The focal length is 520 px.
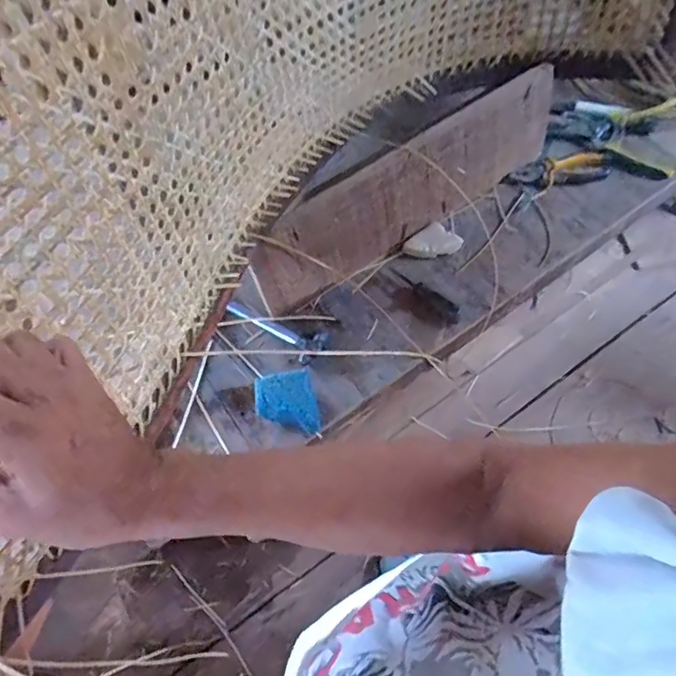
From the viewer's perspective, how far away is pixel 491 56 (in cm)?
75.1

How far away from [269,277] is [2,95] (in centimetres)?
41.5

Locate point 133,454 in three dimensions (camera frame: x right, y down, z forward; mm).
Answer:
(-121, 69, 311)

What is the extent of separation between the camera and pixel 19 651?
1084 millimetres

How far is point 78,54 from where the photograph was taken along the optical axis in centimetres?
33.1

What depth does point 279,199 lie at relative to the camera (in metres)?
0.647

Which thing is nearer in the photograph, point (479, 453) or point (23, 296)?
point (23, 296)

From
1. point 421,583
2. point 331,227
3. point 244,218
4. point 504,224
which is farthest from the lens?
point 504,224

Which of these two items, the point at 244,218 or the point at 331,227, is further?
the point at 331,227

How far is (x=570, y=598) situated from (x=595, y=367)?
132.1 centimetres

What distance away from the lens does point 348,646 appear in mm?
371

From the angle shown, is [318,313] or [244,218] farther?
[318,313]

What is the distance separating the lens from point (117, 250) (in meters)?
0.400

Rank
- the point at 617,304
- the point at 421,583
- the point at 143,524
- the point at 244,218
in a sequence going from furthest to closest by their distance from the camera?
the point at 617,304 → the point at 244,218 → the point at 421,583 → the point at 143,524

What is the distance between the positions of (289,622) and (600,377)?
1.003 m

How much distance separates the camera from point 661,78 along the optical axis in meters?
0.748

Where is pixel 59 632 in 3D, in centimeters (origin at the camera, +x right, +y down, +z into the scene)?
(-60.7, 64.2, 114.1)

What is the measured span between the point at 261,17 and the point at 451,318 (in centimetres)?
42.6

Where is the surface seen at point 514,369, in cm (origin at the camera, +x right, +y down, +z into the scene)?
(48.2, 8.5, 142.6)

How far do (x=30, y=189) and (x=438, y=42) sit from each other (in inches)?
23.11

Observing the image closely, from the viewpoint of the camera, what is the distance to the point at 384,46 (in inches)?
26.15

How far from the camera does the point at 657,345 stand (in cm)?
144.4

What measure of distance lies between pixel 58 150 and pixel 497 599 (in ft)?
1.376
